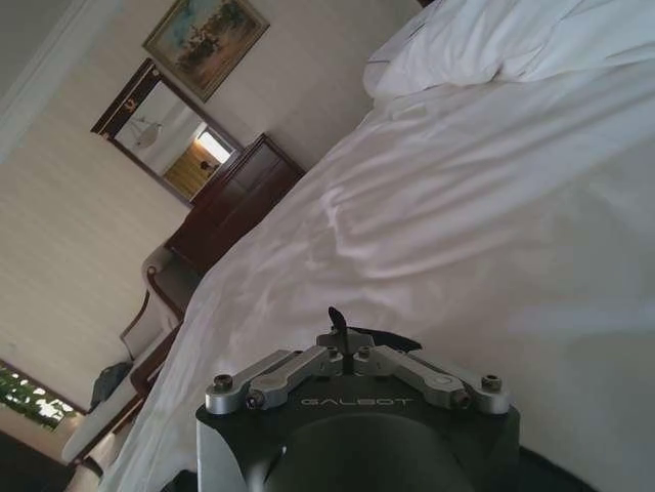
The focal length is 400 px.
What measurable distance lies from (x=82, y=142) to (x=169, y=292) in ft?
4.880

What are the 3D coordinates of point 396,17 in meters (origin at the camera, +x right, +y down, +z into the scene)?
(0.583, -1.846, 3.172)

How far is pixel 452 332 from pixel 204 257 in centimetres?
303.6

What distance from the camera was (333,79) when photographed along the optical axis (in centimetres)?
327.3

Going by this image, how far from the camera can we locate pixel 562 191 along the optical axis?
31.1 centimetres

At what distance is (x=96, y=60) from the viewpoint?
3.103 meters

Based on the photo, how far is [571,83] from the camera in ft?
1.351

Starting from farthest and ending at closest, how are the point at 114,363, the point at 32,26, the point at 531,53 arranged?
the point at 114,363
the point at 32,26
the point at 531,53

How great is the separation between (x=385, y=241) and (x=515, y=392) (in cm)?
30.6

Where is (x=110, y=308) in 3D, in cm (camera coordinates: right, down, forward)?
(-197.8, 54.2, 369.5)

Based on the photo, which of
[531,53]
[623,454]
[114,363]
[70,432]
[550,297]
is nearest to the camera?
[623,454]

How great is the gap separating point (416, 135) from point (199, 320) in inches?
28.04

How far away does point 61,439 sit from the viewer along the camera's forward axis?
14.593 ft

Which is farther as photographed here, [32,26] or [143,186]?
[143,186]

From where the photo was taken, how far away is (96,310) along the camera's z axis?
3.689 m

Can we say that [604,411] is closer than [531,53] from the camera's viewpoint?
Yes

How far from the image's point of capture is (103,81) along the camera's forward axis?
123.92 inches

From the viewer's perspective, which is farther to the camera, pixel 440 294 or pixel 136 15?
pixel 136 15

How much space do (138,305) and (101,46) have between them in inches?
86.22

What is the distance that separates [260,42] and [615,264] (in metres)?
3.421

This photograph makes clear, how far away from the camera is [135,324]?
11.978 ft

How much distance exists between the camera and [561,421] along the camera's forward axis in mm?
200

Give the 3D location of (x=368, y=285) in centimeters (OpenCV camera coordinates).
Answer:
(5.6, 4.4, 49.1)
